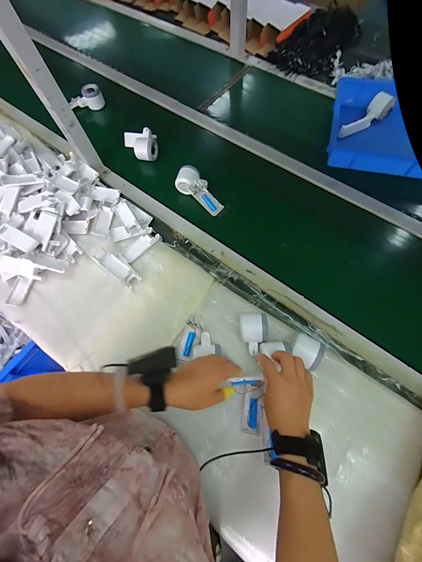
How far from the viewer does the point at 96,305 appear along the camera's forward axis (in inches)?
22.98

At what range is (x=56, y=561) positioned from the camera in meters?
0.16

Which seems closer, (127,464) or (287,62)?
(127,464)

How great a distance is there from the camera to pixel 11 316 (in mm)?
571

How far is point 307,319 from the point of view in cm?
54.5

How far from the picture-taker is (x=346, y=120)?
732 mm

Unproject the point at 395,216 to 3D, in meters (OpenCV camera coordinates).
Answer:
(0.478, -0.168, 0.646)

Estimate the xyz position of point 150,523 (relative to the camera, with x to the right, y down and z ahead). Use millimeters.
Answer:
(-54, 215, 220)

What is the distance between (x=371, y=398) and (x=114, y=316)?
0.55 meters

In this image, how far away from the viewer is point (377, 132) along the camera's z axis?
2.390 ft

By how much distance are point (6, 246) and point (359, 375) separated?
0.84 metres

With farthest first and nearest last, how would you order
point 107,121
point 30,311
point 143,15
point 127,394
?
point 143,15 → point 107,121 → point 30,311 → point 127,394

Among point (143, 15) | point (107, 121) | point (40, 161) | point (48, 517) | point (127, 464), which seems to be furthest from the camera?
point (143, 15)

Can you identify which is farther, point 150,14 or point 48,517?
point 150,14

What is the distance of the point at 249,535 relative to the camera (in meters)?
0.41

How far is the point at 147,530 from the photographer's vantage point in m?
0.22

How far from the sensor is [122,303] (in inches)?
22.71

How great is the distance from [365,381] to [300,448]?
23.9cm

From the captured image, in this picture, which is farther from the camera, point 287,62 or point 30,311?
point 287,62

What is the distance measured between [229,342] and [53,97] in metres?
0.67

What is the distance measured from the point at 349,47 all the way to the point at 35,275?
4.063 feet

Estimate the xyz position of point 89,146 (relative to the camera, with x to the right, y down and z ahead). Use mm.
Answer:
(-329, -364, 673)

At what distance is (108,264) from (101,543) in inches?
19.41
